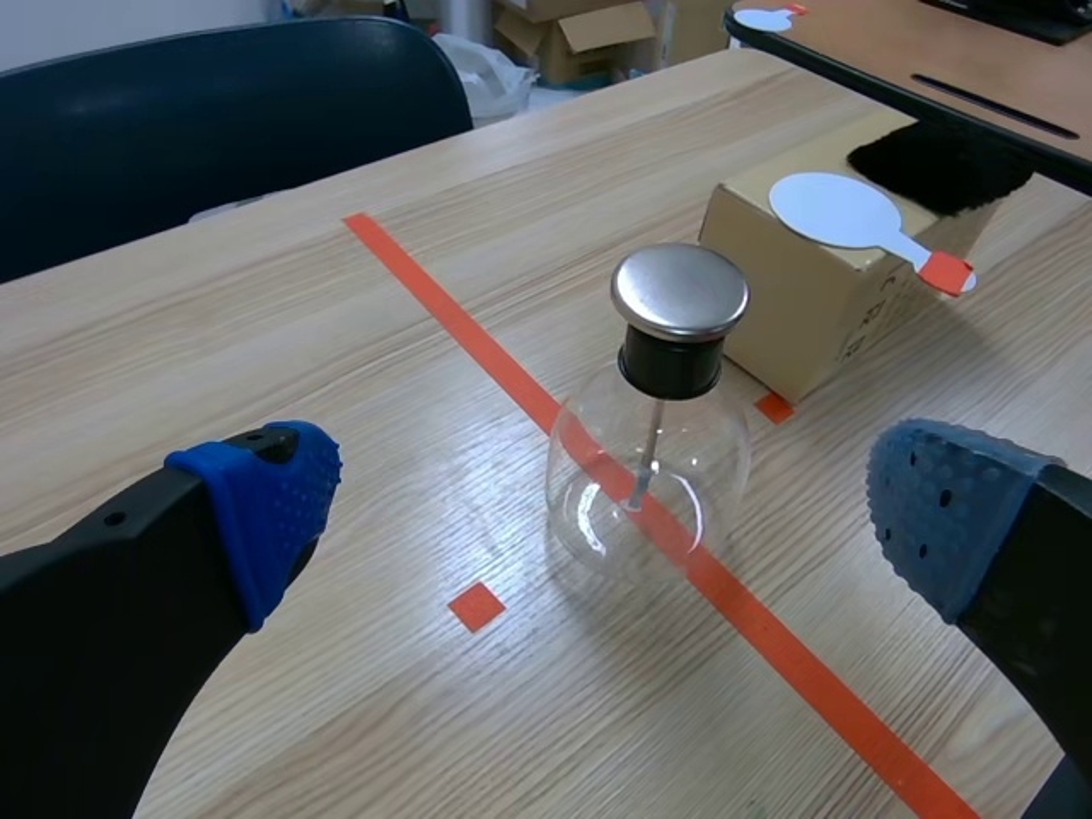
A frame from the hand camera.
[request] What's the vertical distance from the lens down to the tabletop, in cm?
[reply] Approximately 30.2 cm
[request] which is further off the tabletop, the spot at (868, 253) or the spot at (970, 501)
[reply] The spot at (970, 501)
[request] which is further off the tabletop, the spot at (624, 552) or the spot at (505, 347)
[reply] The spot at (624, 552)
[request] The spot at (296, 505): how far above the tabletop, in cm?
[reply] Approximately 21.7 cm
